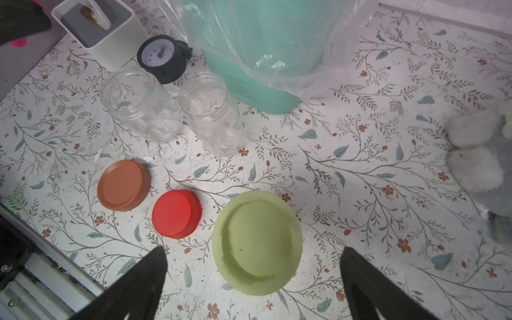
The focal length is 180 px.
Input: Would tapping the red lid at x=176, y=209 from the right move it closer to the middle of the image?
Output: no
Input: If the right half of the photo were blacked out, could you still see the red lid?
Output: yes
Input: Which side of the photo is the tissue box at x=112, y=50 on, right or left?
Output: left
